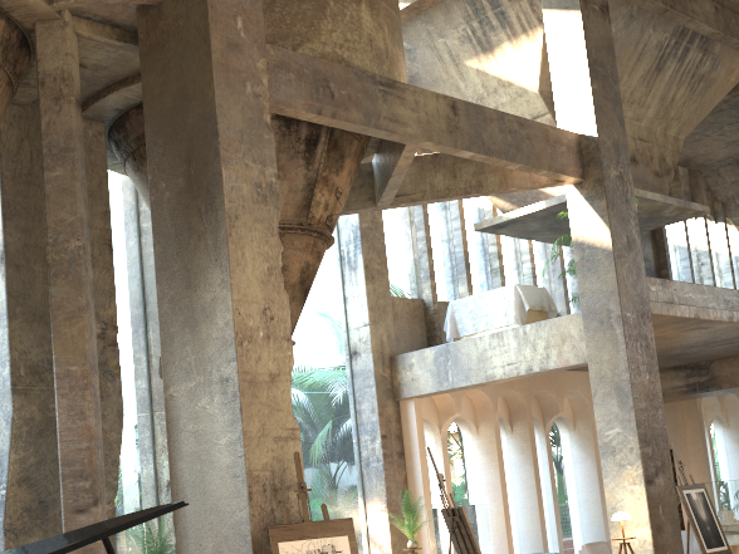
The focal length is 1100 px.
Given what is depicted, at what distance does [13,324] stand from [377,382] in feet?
23.8

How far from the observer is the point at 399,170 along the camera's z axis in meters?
13.7

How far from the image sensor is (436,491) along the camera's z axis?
179 feet

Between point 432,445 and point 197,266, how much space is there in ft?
152

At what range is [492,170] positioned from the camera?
15170 mm

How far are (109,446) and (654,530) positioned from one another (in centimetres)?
686

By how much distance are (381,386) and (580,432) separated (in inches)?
209

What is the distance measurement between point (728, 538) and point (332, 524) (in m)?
40.9

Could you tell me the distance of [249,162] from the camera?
963cm

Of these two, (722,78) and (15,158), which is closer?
(15,158)

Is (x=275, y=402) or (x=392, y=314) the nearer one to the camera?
(x=275, y=402)

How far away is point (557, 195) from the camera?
18.5 meters

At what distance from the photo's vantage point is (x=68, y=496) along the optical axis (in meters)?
9.42

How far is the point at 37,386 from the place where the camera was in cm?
1156

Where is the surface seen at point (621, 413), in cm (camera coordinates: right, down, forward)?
(326, 178, 1430)

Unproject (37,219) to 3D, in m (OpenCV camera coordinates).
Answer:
(-3.63, -0.63, 12.03)

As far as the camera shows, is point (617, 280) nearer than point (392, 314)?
Yes

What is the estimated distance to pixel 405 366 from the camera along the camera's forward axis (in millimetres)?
17621

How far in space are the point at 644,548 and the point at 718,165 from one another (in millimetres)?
14537

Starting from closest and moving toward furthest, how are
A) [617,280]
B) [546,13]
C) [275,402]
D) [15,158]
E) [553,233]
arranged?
[275,402] < [15,158] < [617,280] < [546,13] < [553,233]

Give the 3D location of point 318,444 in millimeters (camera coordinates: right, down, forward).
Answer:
(-2684, 8824, 57706)

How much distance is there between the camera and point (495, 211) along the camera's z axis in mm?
20569

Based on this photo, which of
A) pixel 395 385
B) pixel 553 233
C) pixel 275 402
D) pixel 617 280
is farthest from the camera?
pixel 553 233
